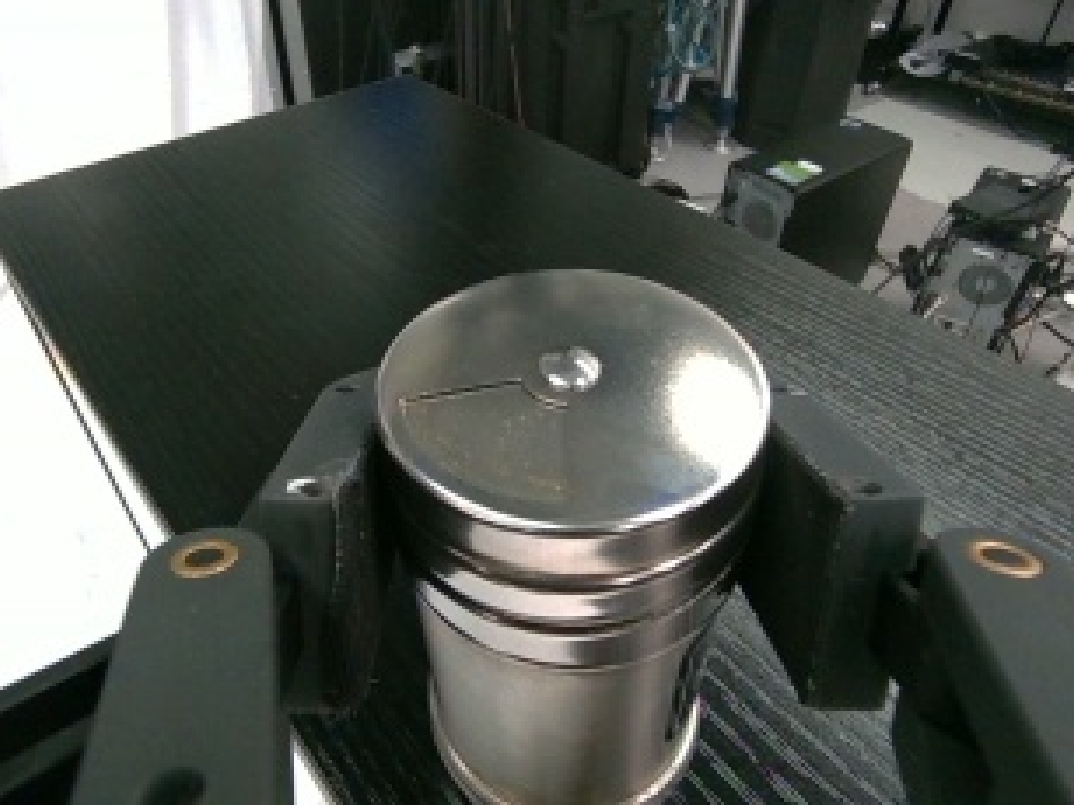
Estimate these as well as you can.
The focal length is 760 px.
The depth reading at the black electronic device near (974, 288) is 135.0 cm.
